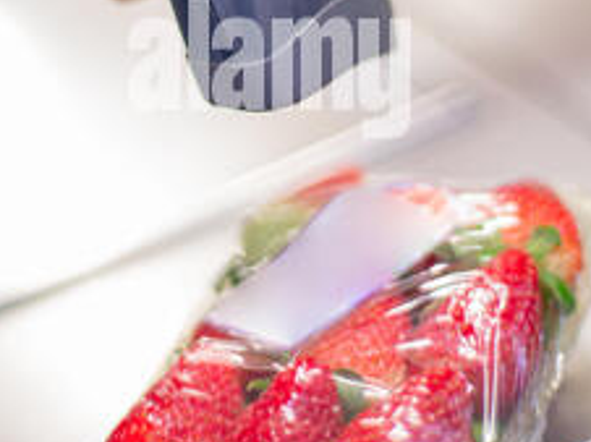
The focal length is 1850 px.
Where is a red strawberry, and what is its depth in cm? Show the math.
Location: (487, 330)
Edges: (474, 396), (516, 252)
Span in pixels = sqrt((516 - 474)^2 + (396 - 252)^2) = 150 px
Physical span ≈ 3.9 cm
Distance from the camera = focal length * physical span / span in pixels = 1850 * 3.9 / 150 = 48.1 cm
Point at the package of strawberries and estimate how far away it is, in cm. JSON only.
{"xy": [377, 330], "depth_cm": 49.5}
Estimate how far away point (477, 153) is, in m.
0.649
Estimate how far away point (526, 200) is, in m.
0.532
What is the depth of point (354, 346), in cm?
49.0
